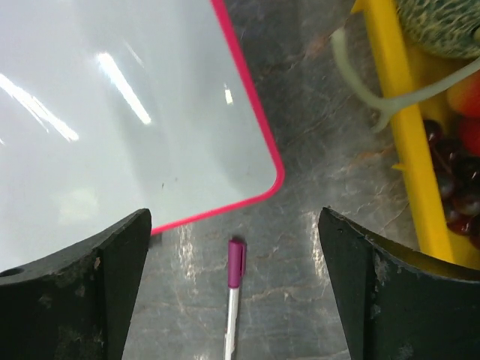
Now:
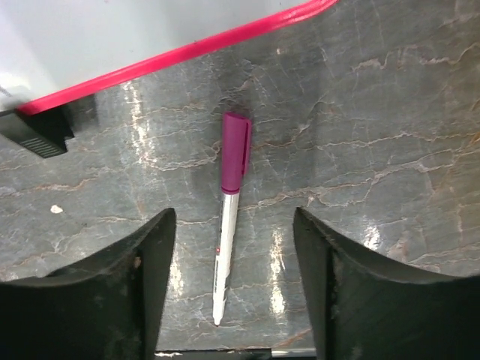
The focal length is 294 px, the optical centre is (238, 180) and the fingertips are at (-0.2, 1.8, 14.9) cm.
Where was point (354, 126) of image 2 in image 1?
[305, 248]
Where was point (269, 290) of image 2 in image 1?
out of view
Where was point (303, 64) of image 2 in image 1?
[271, 215]
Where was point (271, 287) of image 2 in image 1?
out of view
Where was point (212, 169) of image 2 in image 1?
[223, 273]
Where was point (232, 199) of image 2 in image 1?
[234, 291]
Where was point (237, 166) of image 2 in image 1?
[237, 271]
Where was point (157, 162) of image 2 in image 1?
[191, 267]
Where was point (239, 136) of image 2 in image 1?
[237, 254]
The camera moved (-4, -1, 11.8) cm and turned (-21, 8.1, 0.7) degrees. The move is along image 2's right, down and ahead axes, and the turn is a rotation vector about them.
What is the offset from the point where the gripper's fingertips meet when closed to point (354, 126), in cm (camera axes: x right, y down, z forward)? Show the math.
In image 1: (305, 248)
Lens distortion: small
Without the rotation = (305, 248) rotated by (21, -8.1, -0.7) degrees = (261, 138)
Shift in x = 261 − 354 = -93 px
Pixels from centre = 261 − 238 = 23 px
Depth = (focal length × move right − pixels from centre × move ahead) / shift = (294 × (-4) − 23 × 11.8) / (-93) = (-1176 − 271.4) / (-93) = -1447.4 / (-93) = 15.6 cm
Right of the camera = (x − centre x) × depth / focal length = (354 − 238) × 15.6 / 294 = 6.2 cm
Down from the camera = (y − centre y) × depth / focal length = (126 − 180) × 15.6 / 294 = -2.9 cm
Offset = (right, down, depth) − fingertips = (6.2, -2.9, 15.6) − (-0.2, 1.8, 14.9) = (6.4, -4.7, 0.7) cm
Between the fingers? no
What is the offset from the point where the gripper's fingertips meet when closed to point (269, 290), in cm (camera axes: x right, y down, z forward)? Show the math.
In image 1: out of view, so can't triangulate
Depth ≈ 21.4 cm
Right of the camera = (x − centre x) × depth / focal length = (269 − 238) × 21.4 / 294 = 2.3 cm
Down from the camera = (y − centre y) × depth / focal length = (290 − 180) × 21.4 / 294 = 8.0 cm
Offset = (right, down, depth) − fingertips = (2.3, 8.0, 21.4) − (-0.2, 1.8, 14.9) = (2.5, 6.2, 6.5) cm
Between the fingers? no
